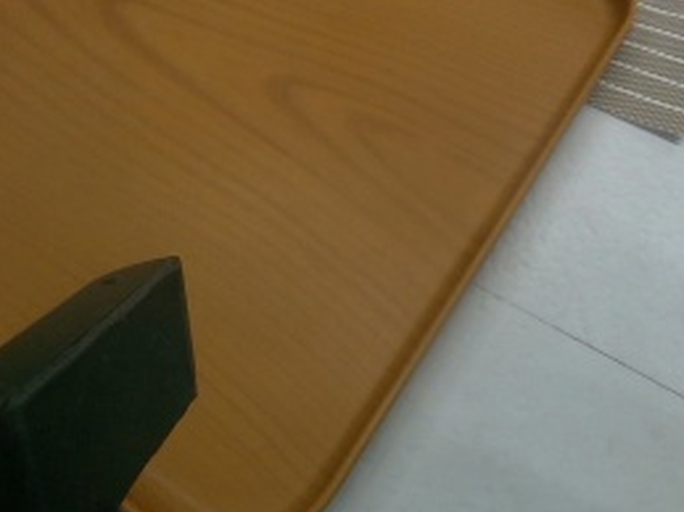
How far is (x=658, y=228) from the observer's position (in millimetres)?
186

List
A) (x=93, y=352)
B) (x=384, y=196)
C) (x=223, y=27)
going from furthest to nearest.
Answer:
(x=223, y=27), (x=384, y=196), (x=93, y=352)

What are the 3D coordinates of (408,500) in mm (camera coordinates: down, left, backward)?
(70, -19, -164)

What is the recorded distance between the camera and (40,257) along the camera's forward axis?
0.706 feet

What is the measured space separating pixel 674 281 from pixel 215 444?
0.505 feet

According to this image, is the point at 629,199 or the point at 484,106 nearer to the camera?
the point at 629,199

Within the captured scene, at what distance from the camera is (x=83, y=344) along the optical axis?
0.225 ft

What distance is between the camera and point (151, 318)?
0.08m

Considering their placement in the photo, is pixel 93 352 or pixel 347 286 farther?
pixel 347 286

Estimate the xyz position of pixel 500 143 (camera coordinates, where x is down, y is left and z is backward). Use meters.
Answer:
(-0.042, -0.059, -0.206)

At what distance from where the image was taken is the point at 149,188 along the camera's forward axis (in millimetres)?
222

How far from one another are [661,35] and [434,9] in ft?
0.32

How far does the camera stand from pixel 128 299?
0.256 ft

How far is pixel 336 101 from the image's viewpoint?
0.23 m

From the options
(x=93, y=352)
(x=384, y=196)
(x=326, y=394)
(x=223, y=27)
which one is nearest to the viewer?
(x=93, y=352)

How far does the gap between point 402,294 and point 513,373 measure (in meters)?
0.04

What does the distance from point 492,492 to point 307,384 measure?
63mm

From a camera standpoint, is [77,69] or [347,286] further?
[77,69]

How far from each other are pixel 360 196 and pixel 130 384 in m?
0.14

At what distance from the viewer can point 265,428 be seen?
6.91 inches

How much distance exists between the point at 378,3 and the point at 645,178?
0.13 m

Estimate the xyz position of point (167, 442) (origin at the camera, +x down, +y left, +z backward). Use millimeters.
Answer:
(55, 50, -178)

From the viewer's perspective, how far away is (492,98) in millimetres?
216
